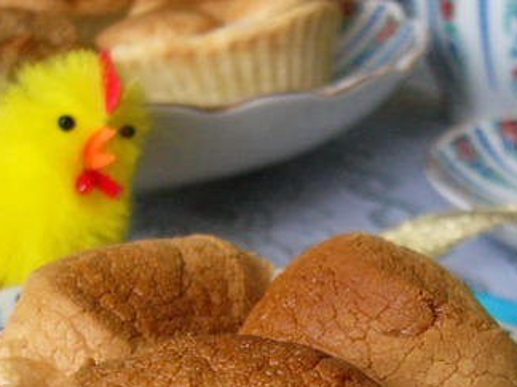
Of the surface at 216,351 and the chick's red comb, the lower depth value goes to the surface at 216,351.
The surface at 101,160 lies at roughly 28.5cm from the camera.
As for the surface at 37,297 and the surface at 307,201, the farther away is the surface at 307,201.
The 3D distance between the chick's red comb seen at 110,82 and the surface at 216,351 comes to 9.1cm.
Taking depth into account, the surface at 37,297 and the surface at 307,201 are 13.3cm apart.
